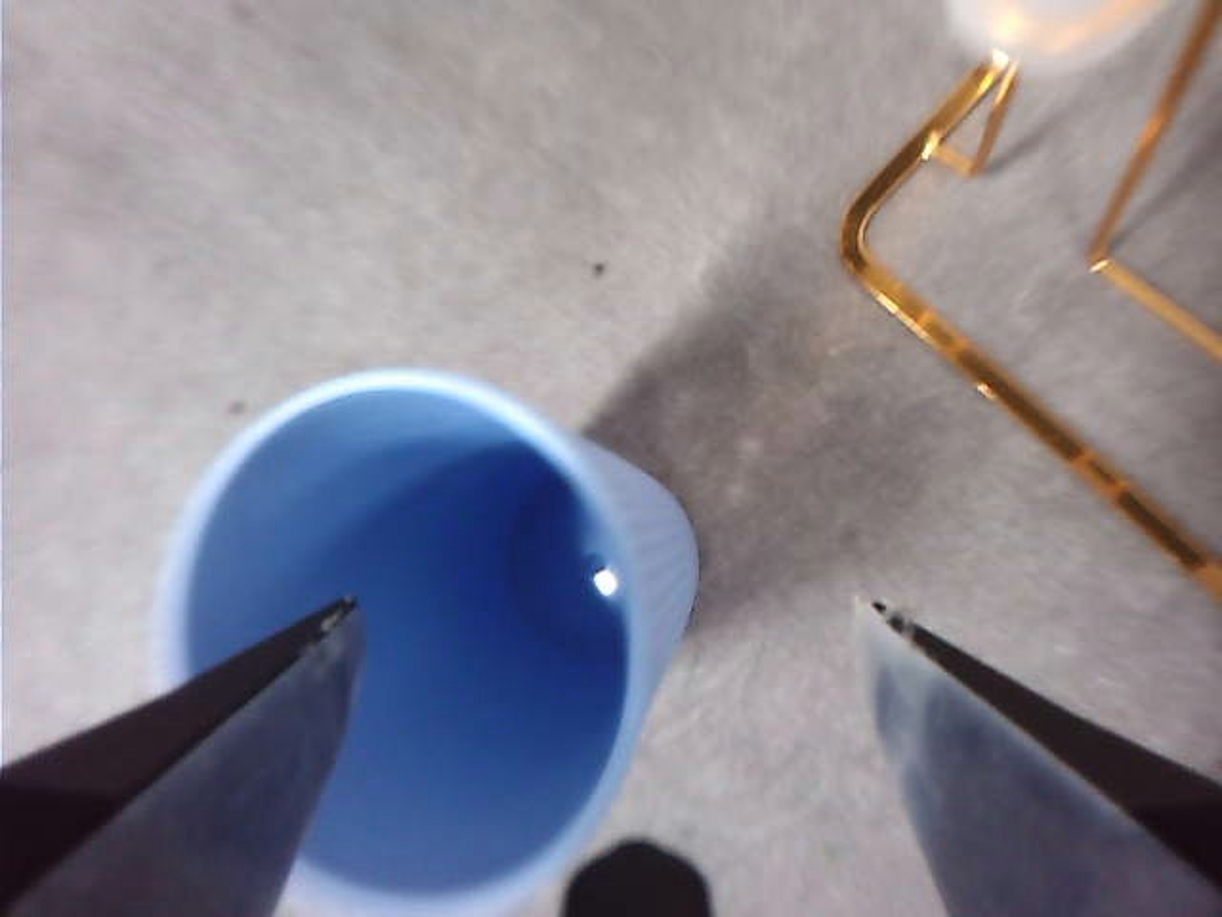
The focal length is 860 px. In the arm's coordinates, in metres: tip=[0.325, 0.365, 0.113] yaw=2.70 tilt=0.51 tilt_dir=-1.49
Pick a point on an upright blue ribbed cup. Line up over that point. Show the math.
Upright blue ribbed cup: pixel (421, 631)
Going straight down, the gripper lands at: (640, 615)
Gap right in the image: about -0.061 m
Gap up in the image: about -0.011 m
Image right, in the arm's axes = (cos(yaw), sin(yaw)) = (cos(2.70), sin(2.70)) = (-0.904, 0.427)
Image up, in the arm's axes = (-sin(yaw), cos(yaw)) = (-0.427, -0.904)
Move = gap right * image right + gap up * image up = -0.061 * (-0.904, 0.427) + (-0.011) * (-0.427, -0.904) = (0.060, -0.016) m
New position = tip + move = (0.325, 0.365) + (0.060, -0.016) = (0.385, 0.349) m
Length of the move = sqrt(0.060^2 + (-0.016)^2) = 0.062 m
Lined up before the move (within 0.02 m)? 0.062 >= 0.02, so no
